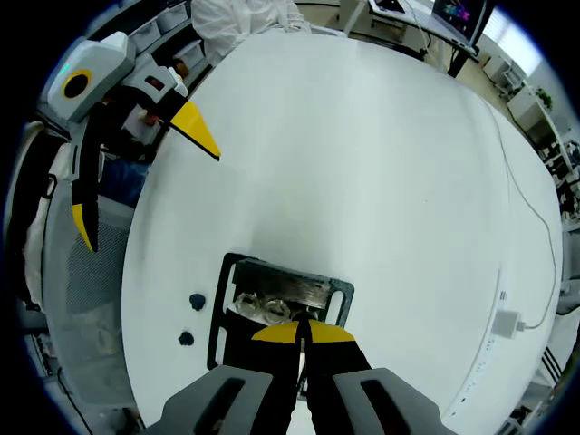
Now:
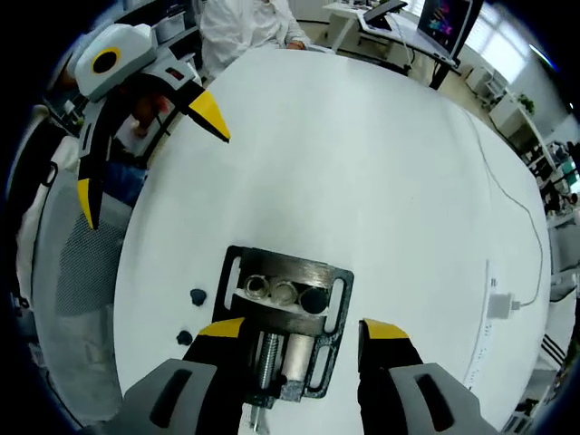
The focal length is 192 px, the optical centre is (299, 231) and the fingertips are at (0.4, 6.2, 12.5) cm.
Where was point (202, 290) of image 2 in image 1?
[202, 295]
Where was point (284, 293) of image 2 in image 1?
[276, 311]
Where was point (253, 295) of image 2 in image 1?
[245, 312]
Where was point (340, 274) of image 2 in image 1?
[340, 286]
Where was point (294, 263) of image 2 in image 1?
[288, 281]
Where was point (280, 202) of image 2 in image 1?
[279, 208]
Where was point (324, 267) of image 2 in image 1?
[319, 286]
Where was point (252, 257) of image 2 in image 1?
[245, 273]
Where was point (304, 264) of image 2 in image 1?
[298, 282]
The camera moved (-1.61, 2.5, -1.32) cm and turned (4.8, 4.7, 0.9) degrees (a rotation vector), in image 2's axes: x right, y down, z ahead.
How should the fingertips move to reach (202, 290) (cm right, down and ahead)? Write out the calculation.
In image 1: (202, 295)
Lens distortion: too large to triangulate
Estimated depth ≈ 18.7 cm
Right of the camera ≈ -10.7 cm
Down from the camera ≈ 6.5 cm
From the fingertips = (right, down, depth) - fingertips = (-10.7, 6.5, 18.7) - (0.4, 6.2, 12.5) = (-11.1, 0.3, 6.2) cm
Between the fingers? no
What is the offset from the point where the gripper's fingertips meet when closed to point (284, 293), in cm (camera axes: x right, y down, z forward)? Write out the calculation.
In image 1: (276, 311)
Lens distortion: too large to triangulate
Estimated depth ≈ 14.3 cm
Right of the camera ≈ -1.2 cm
Down from the camera ≈ 4.8 cm
From the fingertips = (right, down, depth) - fingertips = (-1.2, 4.8, 14.3) - (0.4, 6.2, 12.5) = (-1.6, -1.4, 1.8) cm
Between the fingers? no
